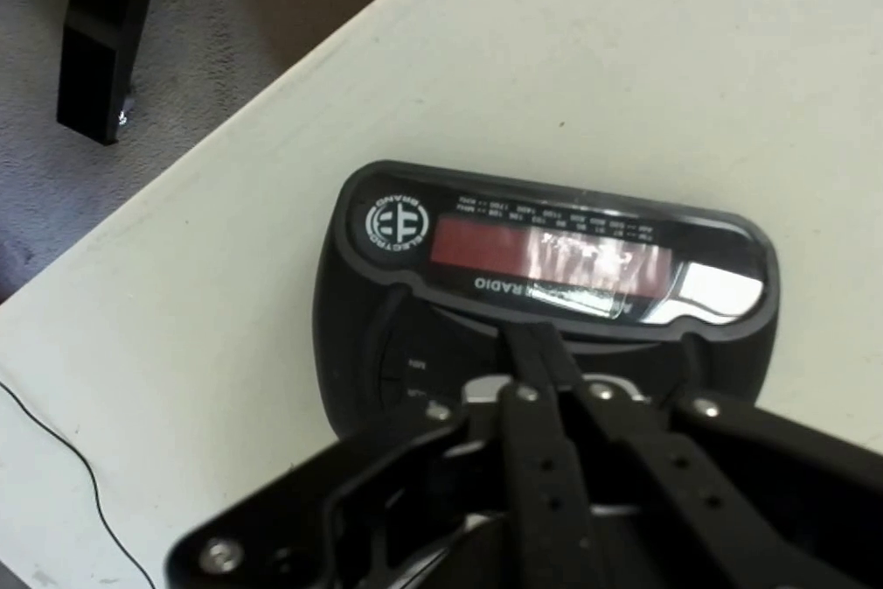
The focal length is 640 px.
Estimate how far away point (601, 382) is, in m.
0.13
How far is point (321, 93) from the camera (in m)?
0.20
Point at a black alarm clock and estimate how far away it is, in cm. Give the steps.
Pixel: (465, 251)
Edges: (313, 302), (775, 263)
Apparent size = sqrt((775 - 313)^2 + (302 - 263)^2) = 464 px
True size: about 13.6 cm
Depth = focal length * true size / apparent size = 640 * 13.6 / 464 = 18.8 cm
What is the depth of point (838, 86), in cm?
18.6
